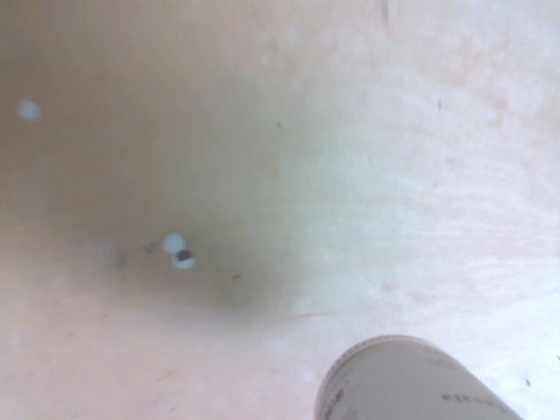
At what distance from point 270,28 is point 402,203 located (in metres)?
0.091

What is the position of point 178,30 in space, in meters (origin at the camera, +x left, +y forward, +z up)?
(0.042, 0.220, 0.075)

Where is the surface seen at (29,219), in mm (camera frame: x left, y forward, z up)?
(101, 216, -3)

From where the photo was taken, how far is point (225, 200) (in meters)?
0.220

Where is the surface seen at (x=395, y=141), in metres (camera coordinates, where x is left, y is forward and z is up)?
(-0.048, 0.221, 0.029)

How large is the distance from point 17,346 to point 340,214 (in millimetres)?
141

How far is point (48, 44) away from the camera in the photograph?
0.218 meters

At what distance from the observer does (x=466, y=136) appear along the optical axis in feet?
0.727

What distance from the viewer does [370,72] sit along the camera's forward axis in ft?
0.725

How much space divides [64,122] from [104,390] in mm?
110

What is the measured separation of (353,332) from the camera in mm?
219

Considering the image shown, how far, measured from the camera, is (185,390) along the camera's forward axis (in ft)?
0.710

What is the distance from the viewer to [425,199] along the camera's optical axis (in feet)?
0.727

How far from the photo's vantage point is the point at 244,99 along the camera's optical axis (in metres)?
0.220

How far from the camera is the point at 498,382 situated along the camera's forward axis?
0.220 meters

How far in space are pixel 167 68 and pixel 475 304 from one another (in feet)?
0.525

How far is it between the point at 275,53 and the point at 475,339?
0.144 meters

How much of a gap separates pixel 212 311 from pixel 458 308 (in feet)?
0.333
